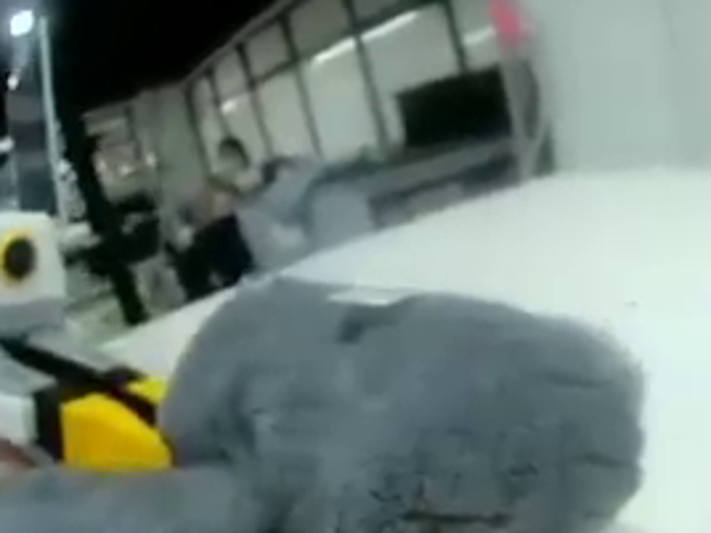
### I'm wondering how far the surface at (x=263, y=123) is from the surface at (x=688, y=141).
The distance is about 4.15 m.

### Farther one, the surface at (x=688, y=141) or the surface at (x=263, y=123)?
The surface at (x=263, y=123), I'd say.

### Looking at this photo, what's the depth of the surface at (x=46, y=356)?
Estimated at 0.25 m.

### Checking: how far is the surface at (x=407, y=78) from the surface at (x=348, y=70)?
Around 0.62 m.

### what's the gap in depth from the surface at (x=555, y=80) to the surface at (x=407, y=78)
Looks like 1.59 m.

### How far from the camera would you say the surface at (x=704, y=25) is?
Somewhere near 1.90 m.

